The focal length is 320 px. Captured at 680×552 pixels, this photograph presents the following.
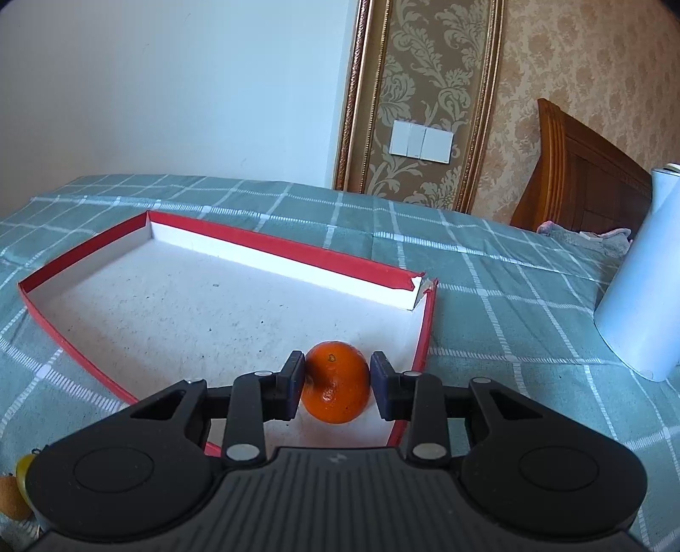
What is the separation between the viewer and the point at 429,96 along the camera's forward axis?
0.68 meters

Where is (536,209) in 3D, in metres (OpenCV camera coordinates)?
(0.633, -0.234, 0.846)

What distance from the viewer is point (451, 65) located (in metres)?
0.64

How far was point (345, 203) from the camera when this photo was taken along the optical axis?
1.668ft

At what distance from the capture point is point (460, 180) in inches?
32.44

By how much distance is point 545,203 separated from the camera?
80.7cm

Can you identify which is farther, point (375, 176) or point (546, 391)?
point (375, 176)

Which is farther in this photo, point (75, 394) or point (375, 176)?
point (375, 176)

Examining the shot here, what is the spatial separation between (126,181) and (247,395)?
64.6 cm

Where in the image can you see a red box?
[418, 340]

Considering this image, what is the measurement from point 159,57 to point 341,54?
47.7 centimetres

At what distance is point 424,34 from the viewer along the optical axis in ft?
1.93

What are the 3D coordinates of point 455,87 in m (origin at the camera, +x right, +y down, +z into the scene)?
(0.311, -0.512, 0.676)

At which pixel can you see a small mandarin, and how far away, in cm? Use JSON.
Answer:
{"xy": [335, 388], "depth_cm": 13.5}

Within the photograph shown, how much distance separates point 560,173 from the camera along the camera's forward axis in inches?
30.66

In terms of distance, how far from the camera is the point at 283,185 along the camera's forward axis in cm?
54.5

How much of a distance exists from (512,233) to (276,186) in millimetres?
440

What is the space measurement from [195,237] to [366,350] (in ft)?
0.70

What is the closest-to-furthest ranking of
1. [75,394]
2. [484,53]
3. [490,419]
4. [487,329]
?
[490,419]
[75,394]
[487,329]
[484,53]
